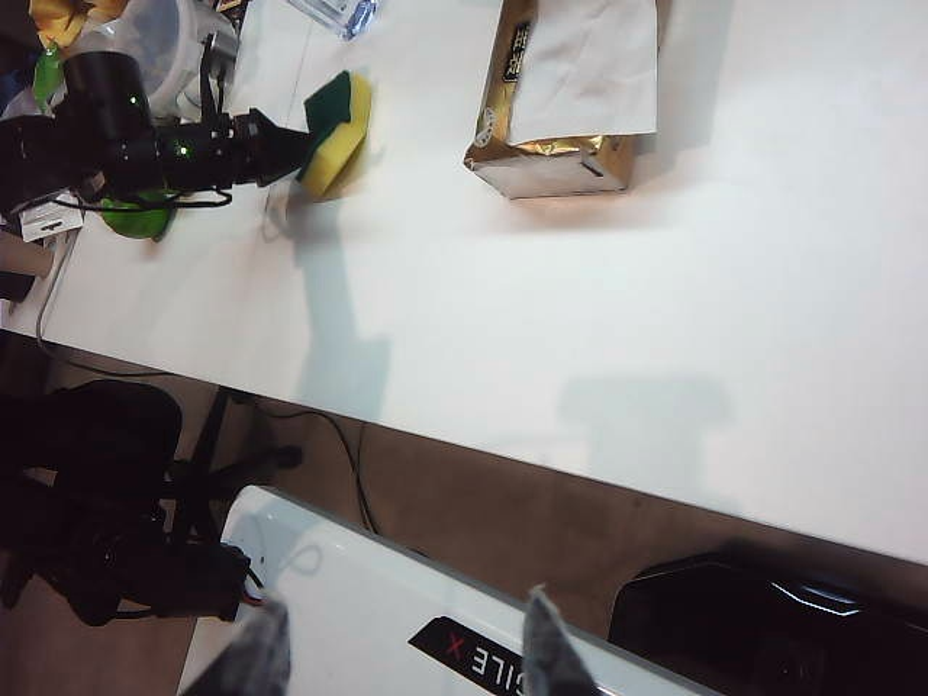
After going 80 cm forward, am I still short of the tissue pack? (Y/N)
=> N.
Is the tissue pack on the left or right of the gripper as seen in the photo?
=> right
